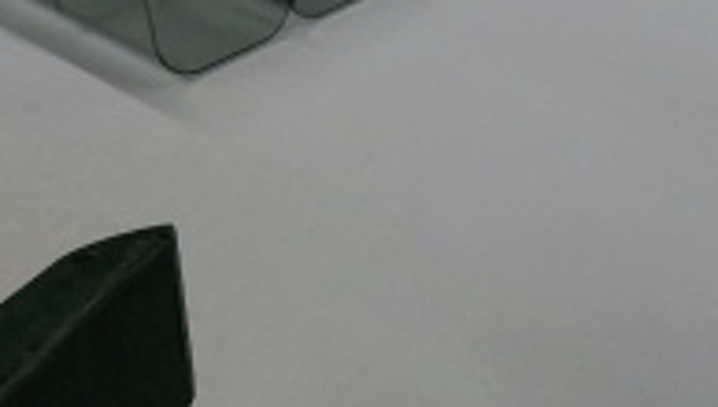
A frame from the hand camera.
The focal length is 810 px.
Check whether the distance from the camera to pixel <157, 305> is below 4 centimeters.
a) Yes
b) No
b
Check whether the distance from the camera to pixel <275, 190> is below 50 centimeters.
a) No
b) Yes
b
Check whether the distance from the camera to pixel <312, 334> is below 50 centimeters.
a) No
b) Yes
b
